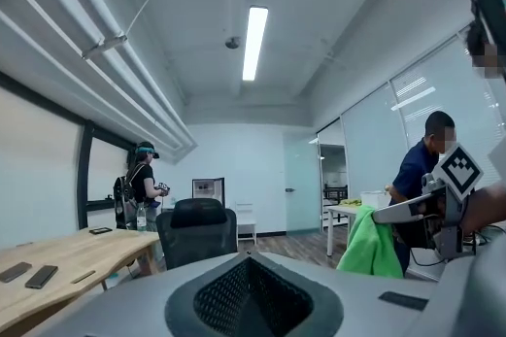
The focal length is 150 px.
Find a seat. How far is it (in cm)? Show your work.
Location: (197, 231)
Edges: (160, 238), (235, 220)
Size in the image = sqrt((235 - 160)**2 + (238 - 220)**2) = 77 px
Actual size ~ 48.5 cm
Depth = focal length * actual size / size in the image = 150 * 48.5 / 77 = 94.5 cm
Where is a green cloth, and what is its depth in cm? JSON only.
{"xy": [370, 253], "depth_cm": 18.6}
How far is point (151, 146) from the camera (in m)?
1.44
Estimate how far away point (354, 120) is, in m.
1.93
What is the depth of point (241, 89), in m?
3.09
